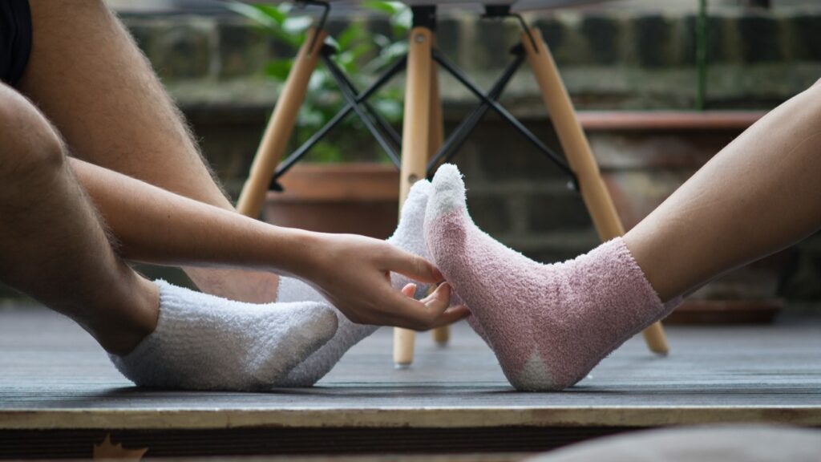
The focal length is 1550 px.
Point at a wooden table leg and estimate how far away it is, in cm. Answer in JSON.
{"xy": [413, 147], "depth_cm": 201.0}
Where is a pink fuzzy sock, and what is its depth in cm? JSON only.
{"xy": [538, 295], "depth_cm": 152.1}
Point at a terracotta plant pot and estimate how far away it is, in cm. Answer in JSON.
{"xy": [337, 199], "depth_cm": 283.7}
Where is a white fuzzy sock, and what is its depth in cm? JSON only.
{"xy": [225, 341], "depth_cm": 154.5}
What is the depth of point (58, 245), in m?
1.348
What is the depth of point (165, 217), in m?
1.442
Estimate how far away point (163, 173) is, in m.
1.657
